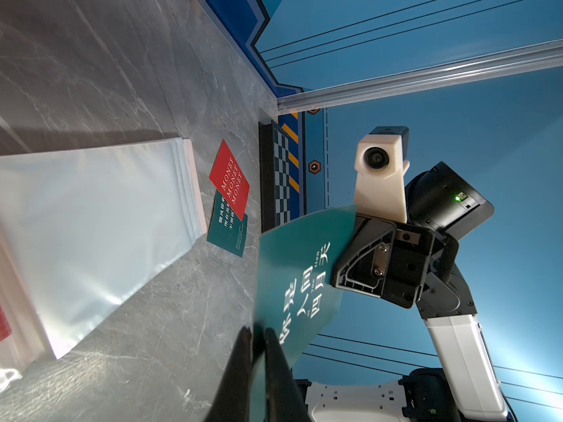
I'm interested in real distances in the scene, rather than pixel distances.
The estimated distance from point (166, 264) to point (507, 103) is 0.897 m.
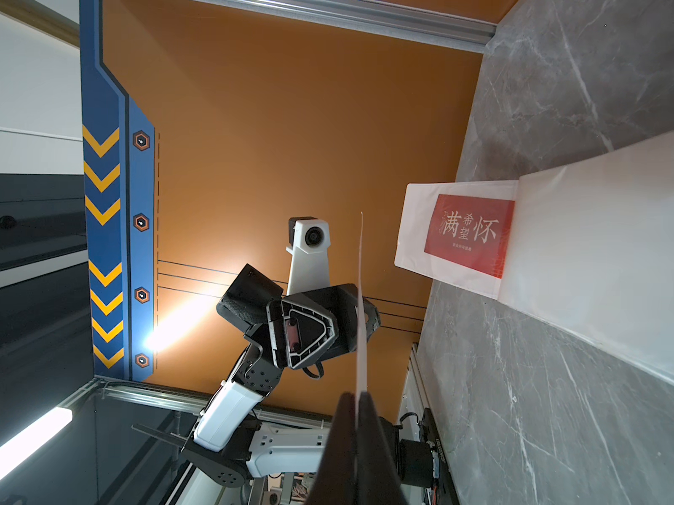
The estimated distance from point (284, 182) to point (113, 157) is 0.436 m.
